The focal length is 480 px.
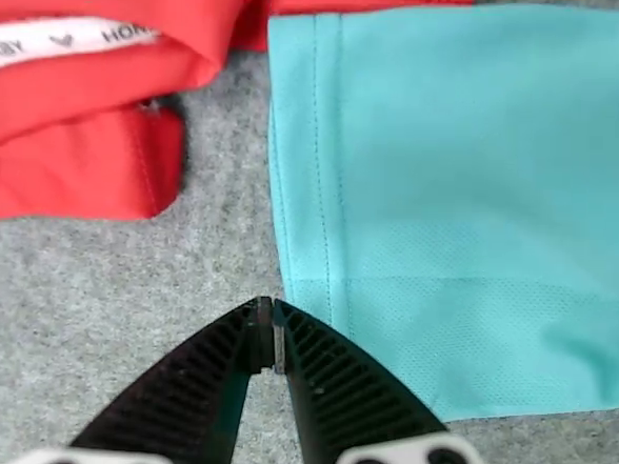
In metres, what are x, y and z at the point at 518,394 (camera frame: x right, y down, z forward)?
(0.080, 0.062, 0.187)

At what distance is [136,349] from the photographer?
0.185 metres

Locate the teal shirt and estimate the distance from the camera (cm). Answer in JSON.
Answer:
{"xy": [461, 197], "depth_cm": 16.2}

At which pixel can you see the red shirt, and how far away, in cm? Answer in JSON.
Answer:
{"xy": [73, 124], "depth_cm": 13.1}

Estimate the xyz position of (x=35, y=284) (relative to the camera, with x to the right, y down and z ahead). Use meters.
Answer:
(-0.101, 0.019, 0.172)

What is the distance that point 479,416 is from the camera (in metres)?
0.191

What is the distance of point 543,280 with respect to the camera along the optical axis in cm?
17.3

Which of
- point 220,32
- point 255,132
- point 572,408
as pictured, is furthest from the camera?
point 572,408

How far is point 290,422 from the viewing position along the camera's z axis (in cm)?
20.2

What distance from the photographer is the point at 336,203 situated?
6.32 inches

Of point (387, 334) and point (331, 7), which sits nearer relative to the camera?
point (331, 7)

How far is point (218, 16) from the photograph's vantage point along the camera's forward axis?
11.4cm

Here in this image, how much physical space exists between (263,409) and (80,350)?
0.254 ft

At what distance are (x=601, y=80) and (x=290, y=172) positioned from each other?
0.320ft

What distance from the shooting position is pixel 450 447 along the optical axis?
0.078 m

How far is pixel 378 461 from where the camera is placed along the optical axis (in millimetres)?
76

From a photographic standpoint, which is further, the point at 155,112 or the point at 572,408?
the point at 572,408

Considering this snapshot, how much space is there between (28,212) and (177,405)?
0.096 m

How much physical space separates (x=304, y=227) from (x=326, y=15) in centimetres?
6.6
